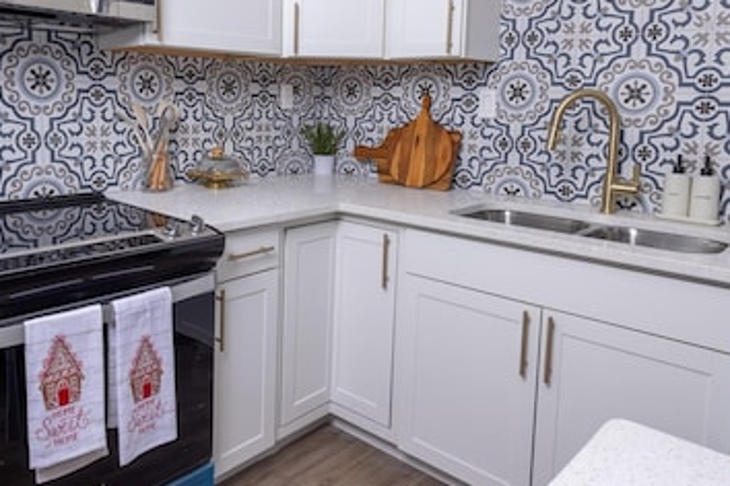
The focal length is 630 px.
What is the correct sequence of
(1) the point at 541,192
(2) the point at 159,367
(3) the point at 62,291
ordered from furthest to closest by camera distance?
(1) the point at 541,192
(2) the point at 159,367
(3) the point at 62,291

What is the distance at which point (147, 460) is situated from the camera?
1632 millimetres

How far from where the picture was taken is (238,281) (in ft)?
6.19

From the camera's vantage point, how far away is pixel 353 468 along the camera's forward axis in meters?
2.26

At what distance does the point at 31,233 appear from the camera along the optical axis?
1.54 metres

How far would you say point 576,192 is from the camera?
233 centimetres

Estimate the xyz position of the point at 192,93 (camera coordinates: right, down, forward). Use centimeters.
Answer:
(-67, -58, 235)

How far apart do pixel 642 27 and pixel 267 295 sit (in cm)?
148

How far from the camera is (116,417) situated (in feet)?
4.89

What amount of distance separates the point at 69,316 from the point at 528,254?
121cm

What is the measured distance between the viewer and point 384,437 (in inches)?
91.2

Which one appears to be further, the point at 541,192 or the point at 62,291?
the point at 541,192

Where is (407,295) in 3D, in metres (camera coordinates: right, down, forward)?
(0.13, 0.16, 2.13)

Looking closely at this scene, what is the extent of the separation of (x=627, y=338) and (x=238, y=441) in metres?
1.16

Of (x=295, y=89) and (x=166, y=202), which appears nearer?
(x=166, y=202)

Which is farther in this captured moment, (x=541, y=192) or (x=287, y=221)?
(x=541, y=192)

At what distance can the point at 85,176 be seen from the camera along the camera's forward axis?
2.04 meters

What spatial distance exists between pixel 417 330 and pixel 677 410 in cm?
74

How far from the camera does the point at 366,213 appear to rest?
2141 mm

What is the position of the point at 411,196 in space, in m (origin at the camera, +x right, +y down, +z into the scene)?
(0.16, -0.18, 2.40)

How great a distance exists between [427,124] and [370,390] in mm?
1053

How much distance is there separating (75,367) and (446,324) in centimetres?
112

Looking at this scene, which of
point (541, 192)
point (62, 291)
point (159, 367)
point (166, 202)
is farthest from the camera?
point (541, 192)
